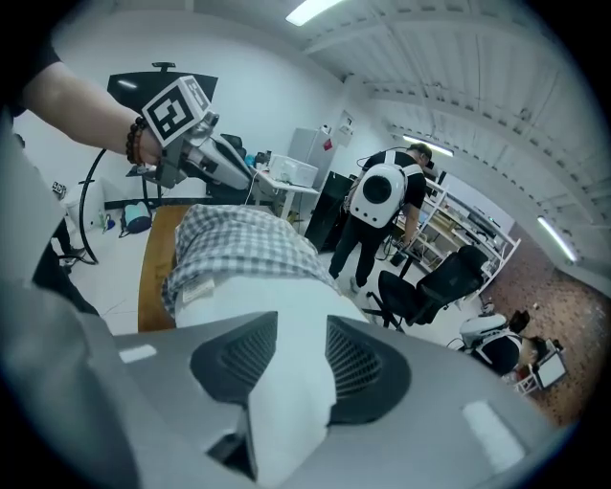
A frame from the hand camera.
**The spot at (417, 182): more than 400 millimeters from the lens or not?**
yep

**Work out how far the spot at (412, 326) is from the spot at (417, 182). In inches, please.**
about 58.7 inches

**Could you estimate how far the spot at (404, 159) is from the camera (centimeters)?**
about 91.0 centimeters

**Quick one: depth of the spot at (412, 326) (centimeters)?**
about 132.3 centimeters

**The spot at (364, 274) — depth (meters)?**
about 1.440 meters

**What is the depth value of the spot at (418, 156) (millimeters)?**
about 933 millimeters

